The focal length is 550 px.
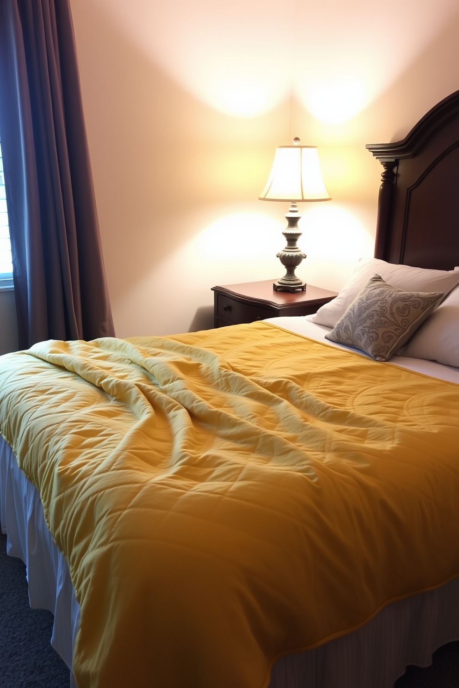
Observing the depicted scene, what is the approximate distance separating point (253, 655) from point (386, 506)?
1.41 feet

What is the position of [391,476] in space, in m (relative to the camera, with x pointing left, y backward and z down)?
(-0.38, -1.27, 0.31)

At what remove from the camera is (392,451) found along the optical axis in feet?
4.38

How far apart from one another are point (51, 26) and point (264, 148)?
1450 mm

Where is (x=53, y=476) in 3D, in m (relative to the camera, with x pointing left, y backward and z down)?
(0.43, -1.32, 0.32)

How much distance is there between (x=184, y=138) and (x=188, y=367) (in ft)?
6.09

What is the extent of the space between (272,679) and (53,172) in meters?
2.40

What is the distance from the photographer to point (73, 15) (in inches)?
108

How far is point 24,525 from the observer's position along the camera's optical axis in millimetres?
1685

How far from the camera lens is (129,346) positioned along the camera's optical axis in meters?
2.09

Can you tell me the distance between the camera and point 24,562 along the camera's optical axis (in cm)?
188

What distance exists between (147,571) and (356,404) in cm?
88

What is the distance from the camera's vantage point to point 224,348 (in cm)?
221

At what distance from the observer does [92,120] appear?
9.57 feet

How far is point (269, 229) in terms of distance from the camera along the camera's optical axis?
146 inches

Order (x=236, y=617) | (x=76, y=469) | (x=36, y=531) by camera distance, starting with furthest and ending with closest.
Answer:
(x=36, y=531) > (x=76, y=469) > (x=236, y=617)

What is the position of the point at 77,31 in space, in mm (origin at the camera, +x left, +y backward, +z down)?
(774, -2771, -1587)

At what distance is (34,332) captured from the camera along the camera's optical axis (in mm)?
2801

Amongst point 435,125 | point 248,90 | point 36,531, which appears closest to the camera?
point 36,531

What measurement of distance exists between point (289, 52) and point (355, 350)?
223 centimetres

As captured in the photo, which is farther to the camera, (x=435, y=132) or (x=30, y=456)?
(x=435, y=132)

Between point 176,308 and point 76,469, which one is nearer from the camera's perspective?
point 76,469

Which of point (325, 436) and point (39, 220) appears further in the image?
point (39, 220)
